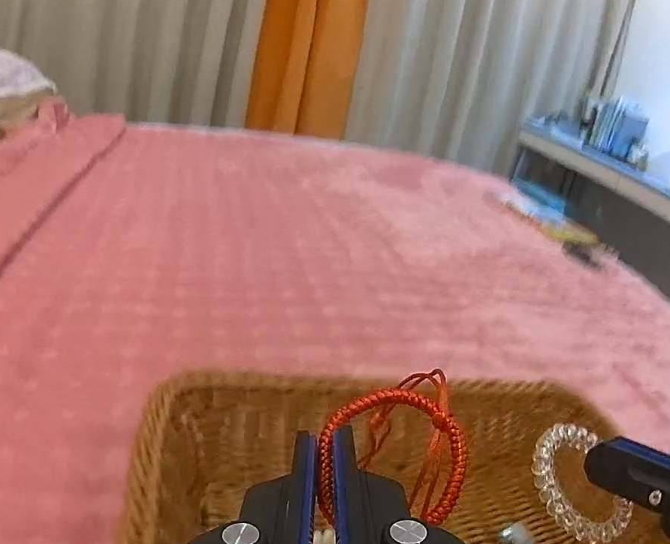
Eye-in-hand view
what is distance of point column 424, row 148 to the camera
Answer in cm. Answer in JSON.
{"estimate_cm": 198.9}
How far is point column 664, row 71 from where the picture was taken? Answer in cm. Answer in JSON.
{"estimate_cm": 166.3}
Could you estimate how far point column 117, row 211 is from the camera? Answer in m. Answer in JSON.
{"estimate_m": 0.563}
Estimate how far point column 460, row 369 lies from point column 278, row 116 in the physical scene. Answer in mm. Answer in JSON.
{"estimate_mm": 1597}
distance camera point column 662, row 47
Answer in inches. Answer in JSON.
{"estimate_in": 64.9}
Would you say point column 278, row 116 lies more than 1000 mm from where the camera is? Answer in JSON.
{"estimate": true}
